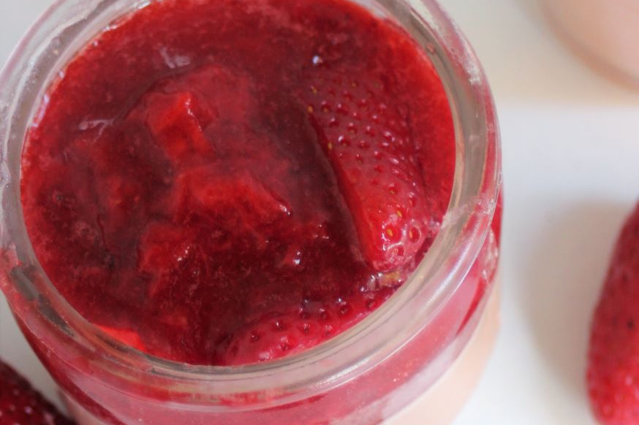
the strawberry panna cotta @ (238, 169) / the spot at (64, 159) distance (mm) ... 26
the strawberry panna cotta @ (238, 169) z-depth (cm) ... 29.7
